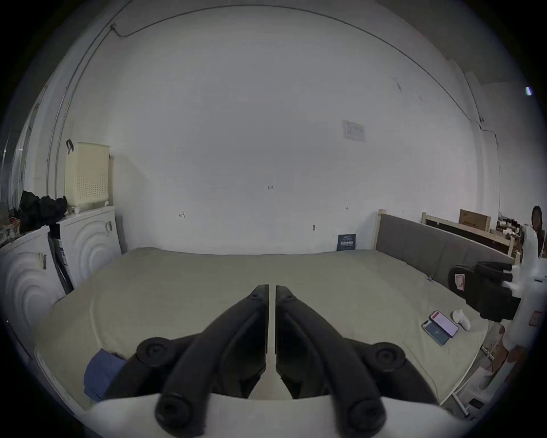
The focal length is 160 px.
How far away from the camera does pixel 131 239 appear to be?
1.012 meters

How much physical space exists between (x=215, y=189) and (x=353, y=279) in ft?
3.347

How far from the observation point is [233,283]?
2.401ft

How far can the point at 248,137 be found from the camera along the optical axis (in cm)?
100.5

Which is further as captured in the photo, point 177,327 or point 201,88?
point 201,88

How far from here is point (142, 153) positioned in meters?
0.903

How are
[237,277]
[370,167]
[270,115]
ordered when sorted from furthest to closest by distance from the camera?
[370,167], [270,115], [237,277]

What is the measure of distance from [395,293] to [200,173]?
1.357 m

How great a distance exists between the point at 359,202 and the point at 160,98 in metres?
1.836

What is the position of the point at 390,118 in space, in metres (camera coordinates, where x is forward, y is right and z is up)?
(1.095, 1.135, 0.989)

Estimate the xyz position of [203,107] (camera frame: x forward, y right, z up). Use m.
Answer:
(0.906, -0.506, 0.801)

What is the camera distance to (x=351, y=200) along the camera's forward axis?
119.8cm

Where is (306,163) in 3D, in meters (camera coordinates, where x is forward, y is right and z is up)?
(1.094, 0.229, 0.401)

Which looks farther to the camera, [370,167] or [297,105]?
[370,167]

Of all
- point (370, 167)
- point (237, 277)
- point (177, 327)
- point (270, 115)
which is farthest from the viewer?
point (370, 167)

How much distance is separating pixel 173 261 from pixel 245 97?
1.222 m

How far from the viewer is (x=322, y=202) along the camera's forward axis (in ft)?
3.825

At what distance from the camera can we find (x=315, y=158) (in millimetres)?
1096

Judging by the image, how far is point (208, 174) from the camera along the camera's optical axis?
1019mm

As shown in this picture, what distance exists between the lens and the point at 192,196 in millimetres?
1031

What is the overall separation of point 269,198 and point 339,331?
2.918 ft

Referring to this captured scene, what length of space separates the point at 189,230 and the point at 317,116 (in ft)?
4.156
